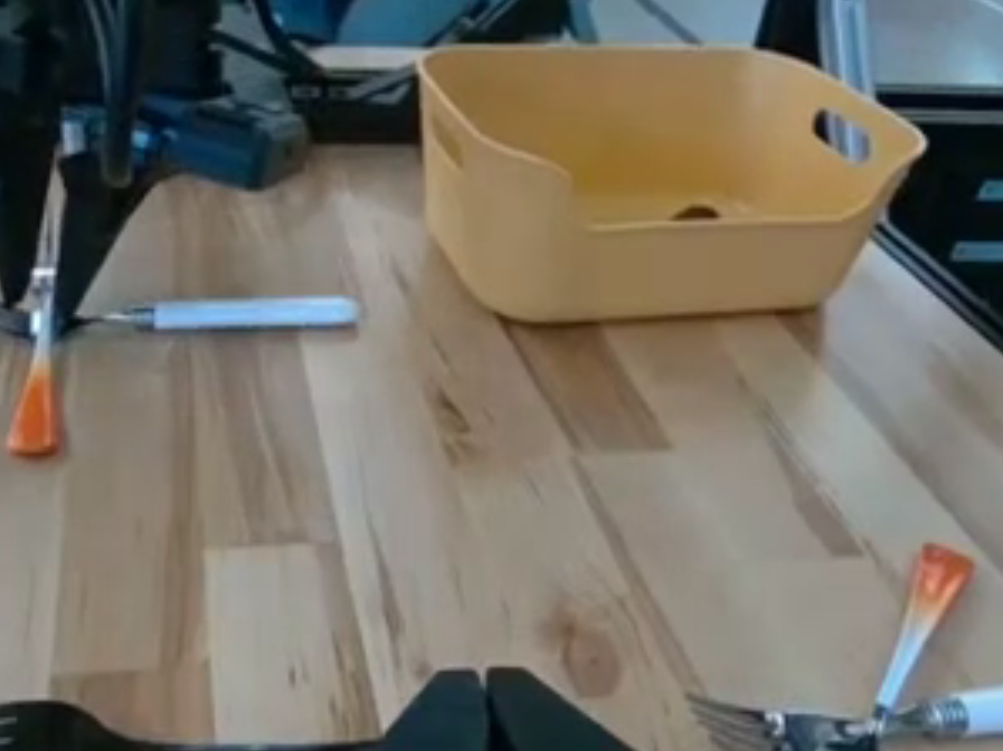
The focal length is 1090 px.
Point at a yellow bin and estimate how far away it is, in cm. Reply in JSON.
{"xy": [642, 192], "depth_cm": 57.4}
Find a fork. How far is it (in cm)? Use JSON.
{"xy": [31, 739], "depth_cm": 27.1}
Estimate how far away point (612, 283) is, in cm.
45.9
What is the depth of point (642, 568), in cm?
35.4
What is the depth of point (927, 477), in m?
0.408
